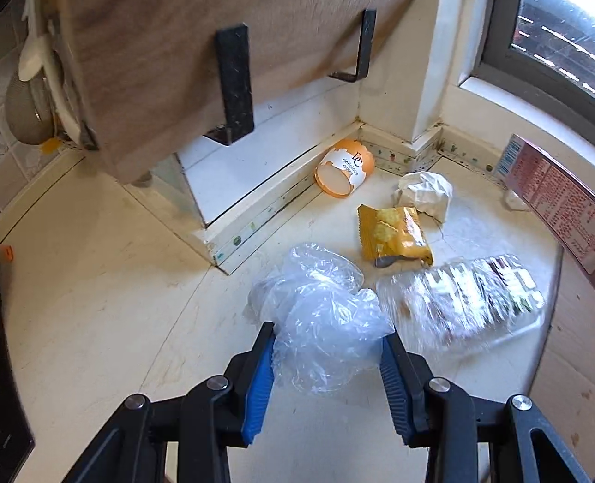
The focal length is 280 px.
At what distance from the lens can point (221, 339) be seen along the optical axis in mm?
238

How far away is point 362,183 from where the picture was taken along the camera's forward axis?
1.157 feet

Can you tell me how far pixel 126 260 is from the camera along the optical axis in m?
0.301

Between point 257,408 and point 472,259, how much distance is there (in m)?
0.288

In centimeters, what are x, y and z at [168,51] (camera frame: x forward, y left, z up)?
(10.3, 6.3, 9.0)

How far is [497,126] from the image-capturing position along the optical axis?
317 millimetres

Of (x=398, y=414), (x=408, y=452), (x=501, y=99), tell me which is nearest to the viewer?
(x=398, y=414)

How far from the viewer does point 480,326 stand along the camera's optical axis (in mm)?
196

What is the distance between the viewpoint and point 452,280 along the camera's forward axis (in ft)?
0.739

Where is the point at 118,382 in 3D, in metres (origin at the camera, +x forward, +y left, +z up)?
(0.212, 0.178, -0.131)

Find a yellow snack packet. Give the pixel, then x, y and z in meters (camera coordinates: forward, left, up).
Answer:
[392,235], at (0.246, -0.085, 0.006)

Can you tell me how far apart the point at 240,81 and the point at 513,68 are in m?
0.503

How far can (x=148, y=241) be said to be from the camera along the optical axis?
1.037 ft

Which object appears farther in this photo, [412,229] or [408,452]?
[412,229]

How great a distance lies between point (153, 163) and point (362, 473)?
0.265m

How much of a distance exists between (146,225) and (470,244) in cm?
39.8

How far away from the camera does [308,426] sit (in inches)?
7.41

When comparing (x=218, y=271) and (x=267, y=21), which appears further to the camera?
(x=218, y=271)

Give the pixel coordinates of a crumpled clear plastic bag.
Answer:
[321, 311]
